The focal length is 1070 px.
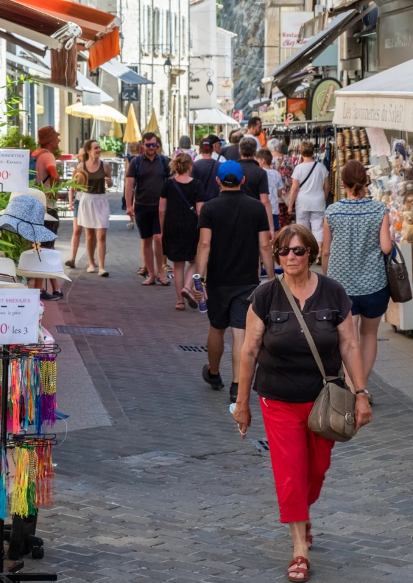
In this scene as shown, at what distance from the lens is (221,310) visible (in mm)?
8375

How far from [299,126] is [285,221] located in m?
2.69

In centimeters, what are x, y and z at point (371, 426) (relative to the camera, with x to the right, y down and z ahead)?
(117, 96, 759)

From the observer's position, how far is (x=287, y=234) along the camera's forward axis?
5.00 meters

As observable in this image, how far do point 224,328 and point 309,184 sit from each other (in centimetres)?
671

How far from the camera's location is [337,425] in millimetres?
4762

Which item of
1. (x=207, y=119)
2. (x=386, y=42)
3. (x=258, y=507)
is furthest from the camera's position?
(x=207, y=119)

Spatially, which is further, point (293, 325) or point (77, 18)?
point (77, 18)

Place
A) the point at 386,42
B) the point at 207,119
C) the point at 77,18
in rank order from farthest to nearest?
the point at 207,119 → the point at 386,42 → the point at 77,18

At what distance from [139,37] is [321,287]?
57028 mm

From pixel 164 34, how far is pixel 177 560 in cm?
6228

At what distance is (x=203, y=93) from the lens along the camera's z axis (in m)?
77.5

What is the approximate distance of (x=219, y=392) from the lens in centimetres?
875

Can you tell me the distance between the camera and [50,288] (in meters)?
13.9

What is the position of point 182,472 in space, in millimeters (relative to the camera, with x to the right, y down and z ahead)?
(-142, 1096, 6473)

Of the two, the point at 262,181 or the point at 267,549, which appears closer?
the point at 267,549

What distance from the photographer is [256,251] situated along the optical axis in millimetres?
8367

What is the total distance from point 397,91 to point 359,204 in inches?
73.9

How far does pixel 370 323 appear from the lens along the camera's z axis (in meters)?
7.89

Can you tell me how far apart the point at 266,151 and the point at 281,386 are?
10.5 m

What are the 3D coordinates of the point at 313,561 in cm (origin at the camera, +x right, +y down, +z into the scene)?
(50, 128, 505)

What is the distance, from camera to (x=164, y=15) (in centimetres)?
6506

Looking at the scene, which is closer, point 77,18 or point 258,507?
point 258,507
